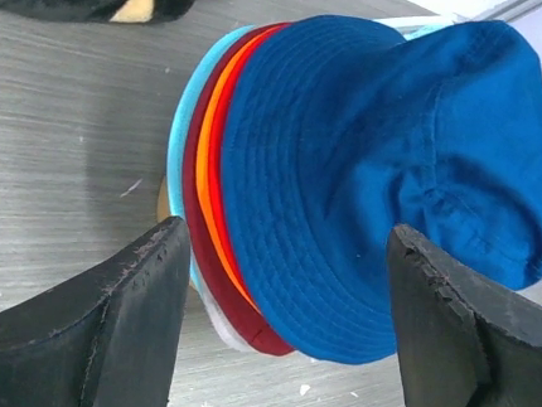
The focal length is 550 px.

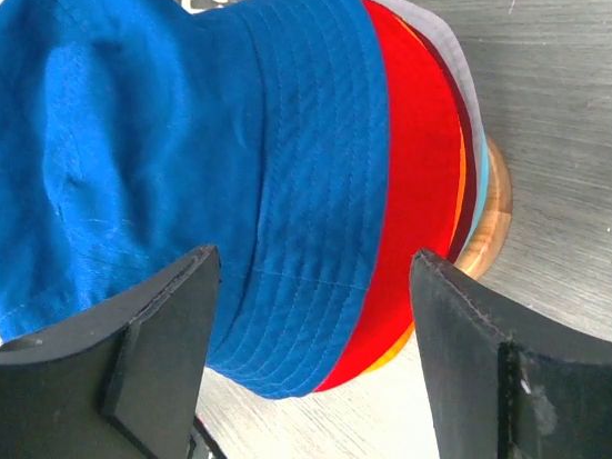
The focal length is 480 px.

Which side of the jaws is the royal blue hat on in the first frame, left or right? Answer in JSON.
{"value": "right"}

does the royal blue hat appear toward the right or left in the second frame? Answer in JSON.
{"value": "left"}

